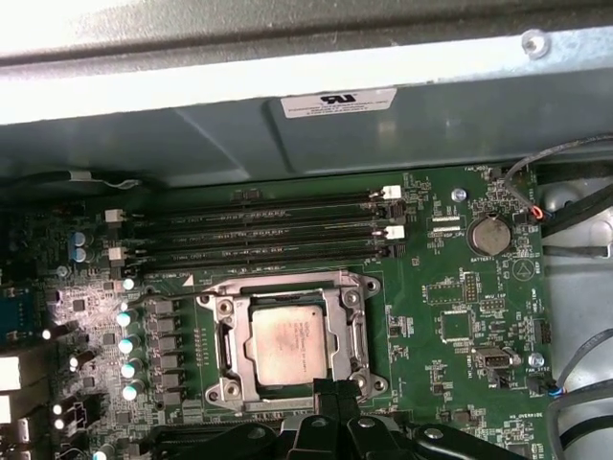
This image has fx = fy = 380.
Camera-to-green motherboard @ [450, 288] range? I need it in inches. A rough figure will do. Digits only. 8
distance from camera to the cpu cover @ [222, 337]? I need it in inches. A rough figure will do. Digits only. 8
What's the camera depth reading for the point at [584, 191]? I need it in inches. A rough figure will do. Digits only. 9
